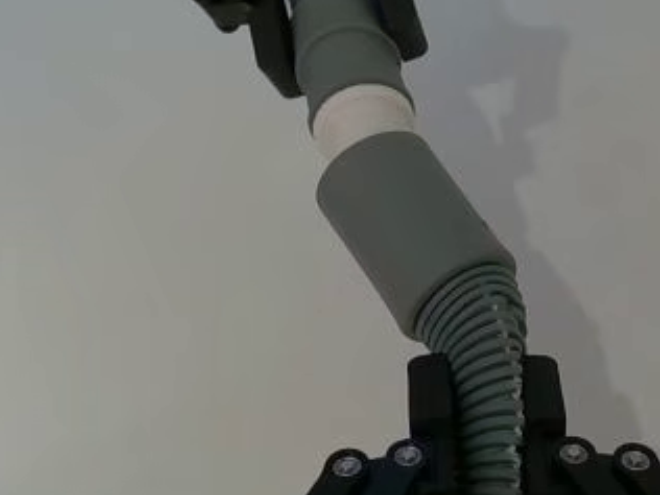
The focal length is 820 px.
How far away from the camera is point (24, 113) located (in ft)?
1.600

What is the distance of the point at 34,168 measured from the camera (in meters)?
0.451

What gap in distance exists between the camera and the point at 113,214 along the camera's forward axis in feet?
1.344

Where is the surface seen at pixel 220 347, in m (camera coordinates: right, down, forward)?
(-0.043, 0.041, 0.340)

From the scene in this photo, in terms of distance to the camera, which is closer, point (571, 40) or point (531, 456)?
point (531, 456)

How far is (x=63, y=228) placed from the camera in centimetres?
41.4

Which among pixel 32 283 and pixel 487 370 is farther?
pixel 32 283

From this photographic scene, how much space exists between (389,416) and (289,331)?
0.194 ft

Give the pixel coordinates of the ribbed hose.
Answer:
(485, 347)

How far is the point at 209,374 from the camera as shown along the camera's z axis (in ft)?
1.093

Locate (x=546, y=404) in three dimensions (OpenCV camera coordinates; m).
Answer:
(0.043, 0.031, 0.157)

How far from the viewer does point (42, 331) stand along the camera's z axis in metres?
0.375

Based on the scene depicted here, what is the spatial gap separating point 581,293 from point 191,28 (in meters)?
0.292

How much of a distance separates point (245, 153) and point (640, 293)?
0.201 metres

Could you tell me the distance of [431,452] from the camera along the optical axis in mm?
153

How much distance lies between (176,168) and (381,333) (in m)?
0.151

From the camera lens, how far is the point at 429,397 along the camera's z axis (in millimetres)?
163

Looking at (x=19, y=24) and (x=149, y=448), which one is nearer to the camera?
(x=149, y=448)
